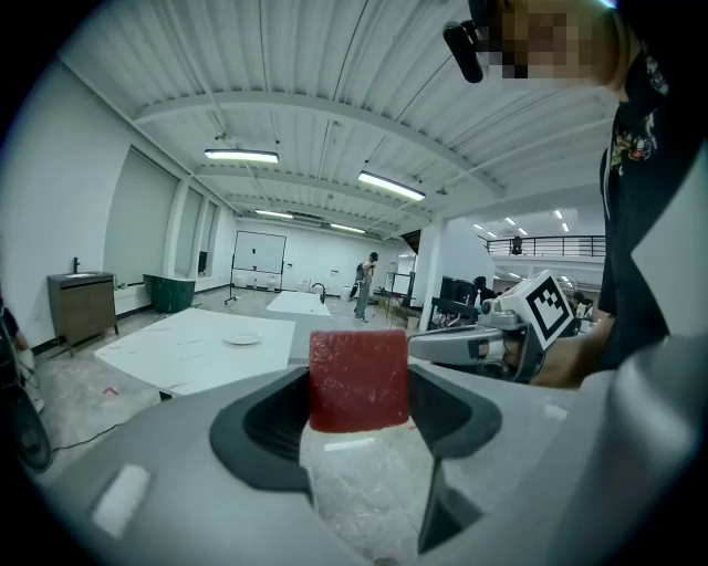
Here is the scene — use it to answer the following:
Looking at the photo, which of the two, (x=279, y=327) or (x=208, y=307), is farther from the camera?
(x=208, y=307)

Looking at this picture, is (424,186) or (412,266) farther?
(412,266)

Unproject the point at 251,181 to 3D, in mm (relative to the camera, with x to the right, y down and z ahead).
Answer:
(-2488, -2457, 3289)

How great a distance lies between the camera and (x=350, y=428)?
0.077 metres

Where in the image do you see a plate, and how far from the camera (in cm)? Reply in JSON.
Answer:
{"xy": [241, 337], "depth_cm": 64.3}

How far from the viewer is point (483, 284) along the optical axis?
2.961 m

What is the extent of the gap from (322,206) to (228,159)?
276.0cm

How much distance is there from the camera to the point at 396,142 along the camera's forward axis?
5.984 ft

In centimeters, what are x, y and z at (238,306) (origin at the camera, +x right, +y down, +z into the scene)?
(-270.9, 55.3, 341.1)

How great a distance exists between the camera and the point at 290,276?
4.910 m

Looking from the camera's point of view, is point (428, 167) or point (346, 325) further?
point (346, 325)

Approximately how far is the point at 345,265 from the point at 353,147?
3.478m

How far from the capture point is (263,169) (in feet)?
9.148

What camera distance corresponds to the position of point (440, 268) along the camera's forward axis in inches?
136.99

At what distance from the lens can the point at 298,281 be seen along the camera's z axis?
4.970 metres

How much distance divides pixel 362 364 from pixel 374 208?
4.742 meters

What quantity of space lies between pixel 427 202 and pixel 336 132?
2.491 metres

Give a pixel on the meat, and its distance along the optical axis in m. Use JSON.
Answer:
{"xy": [358, 379], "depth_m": 0.084}

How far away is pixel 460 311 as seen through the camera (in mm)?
2407
